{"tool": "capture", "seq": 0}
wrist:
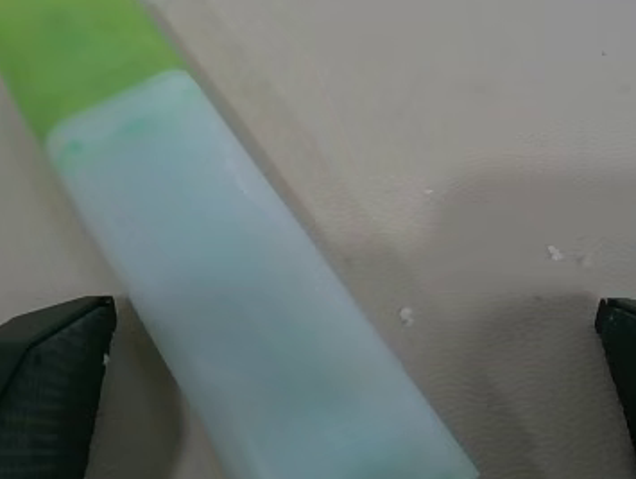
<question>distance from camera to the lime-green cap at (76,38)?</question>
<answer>4.2 in</answer>
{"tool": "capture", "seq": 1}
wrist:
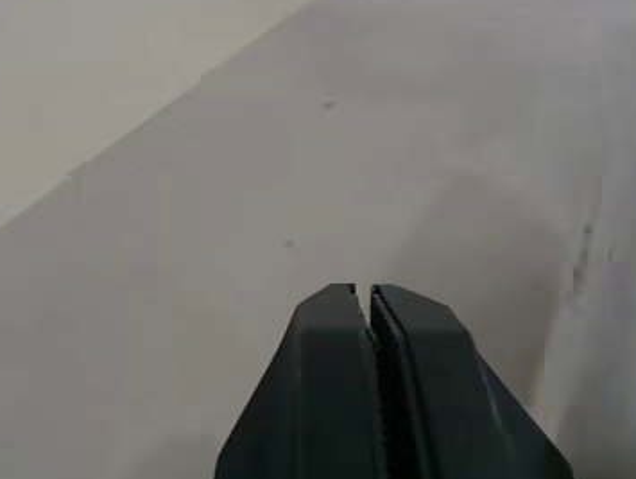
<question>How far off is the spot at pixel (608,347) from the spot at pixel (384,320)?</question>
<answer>1.0 in</answer>
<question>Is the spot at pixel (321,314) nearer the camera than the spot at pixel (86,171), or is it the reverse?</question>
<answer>the spot at pixel (321,314)</answer>
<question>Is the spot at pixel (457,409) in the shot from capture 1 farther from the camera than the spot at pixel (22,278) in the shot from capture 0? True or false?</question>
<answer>false</answer>
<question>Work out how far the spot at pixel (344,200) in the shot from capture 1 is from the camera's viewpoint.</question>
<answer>11.0 in</answer>
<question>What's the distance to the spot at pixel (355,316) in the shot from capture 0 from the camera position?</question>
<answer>3.6 in</answer>
